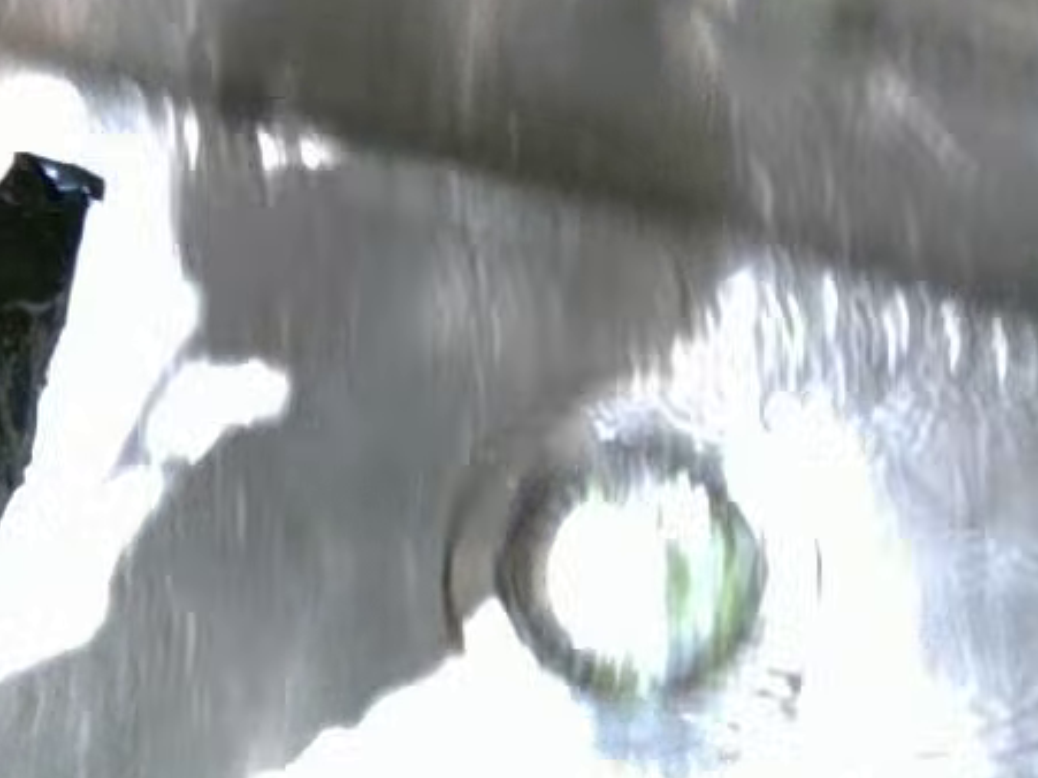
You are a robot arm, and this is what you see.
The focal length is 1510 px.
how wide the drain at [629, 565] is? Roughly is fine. Something like 8 cm.
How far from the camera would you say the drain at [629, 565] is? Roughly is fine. That's 48 cm.
